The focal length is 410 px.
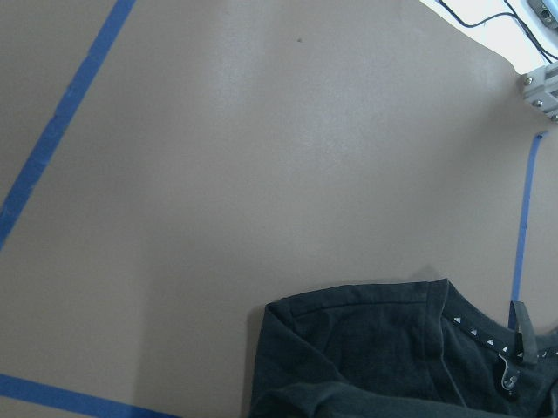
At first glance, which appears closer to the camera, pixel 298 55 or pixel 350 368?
pixel 350 368

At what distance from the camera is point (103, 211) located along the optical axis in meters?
0.240

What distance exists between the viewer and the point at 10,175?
224 millimetres

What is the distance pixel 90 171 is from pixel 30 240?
0.050 meters

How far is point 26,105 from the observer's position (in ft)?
0.764

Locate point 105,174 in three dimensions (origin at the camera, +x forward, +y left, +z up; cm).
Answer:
(24.5, 10.5, 2.2)

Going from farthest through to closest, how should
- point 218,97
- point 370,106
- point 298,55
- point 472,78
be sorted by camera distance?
point 472,78, point 370,106, point 298,55, point 218,97

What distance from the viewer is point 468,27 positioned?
586mm

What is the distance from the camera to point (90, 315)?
22.8 cm

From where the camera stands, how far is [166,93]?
269mm

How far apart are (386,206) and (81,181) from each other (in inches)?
8.81

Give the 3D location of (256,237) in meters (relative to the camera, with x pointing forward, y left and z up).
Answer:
(0.279, 0.016, -0.018)

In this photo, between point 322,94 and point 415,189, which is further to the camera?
point 415,189

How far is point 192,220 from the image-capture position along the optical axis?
0.262 m

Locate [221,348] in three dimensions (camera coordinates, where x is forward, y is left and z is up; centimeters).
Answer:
(25.6, 3.6, -8.7)

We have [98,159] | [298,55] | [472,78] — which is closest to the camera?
[98,159]

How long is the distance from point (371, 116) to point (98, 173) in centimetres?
21.8

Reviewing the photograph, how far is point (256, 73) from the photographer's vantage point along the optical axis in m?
0.301

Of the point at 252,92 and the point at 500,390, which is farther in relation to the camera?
the point at 500,390

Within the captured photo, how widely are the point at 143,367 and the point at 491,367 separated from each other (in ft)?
0.932

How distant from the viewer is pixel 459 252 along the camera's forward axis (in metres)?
0.355

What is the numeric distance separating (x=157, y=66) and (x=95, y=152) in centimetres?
7.2

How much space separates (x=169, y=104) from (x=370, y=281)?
0.194m
